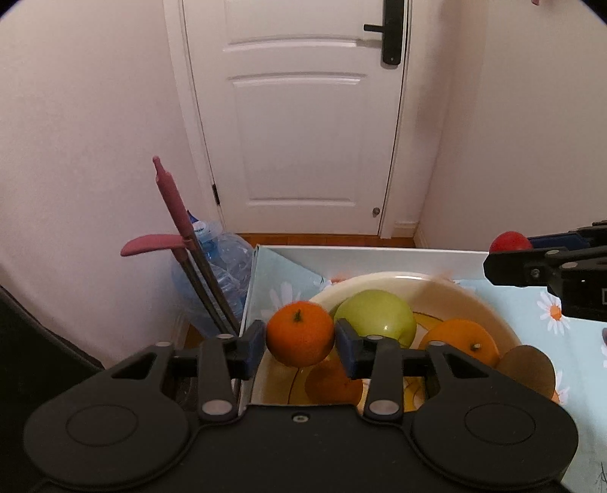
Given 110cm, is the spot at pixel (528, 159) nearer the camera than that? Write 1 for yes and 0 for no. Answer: 1
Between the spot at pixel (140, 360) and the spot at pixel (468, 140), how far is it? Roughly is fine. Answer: The distance is about 101cm.
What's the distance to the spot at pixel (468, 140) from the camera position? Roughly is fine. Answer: It's 75cm away.
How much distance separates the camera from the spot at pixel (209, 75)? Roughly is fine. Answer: The camera is 83cm from the spot at pixel (209, 75).
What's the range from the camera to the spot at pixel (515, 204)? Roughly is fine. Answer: That's 56cm.
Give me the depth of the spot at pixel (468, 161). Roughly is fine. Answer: It's about 78cm away.
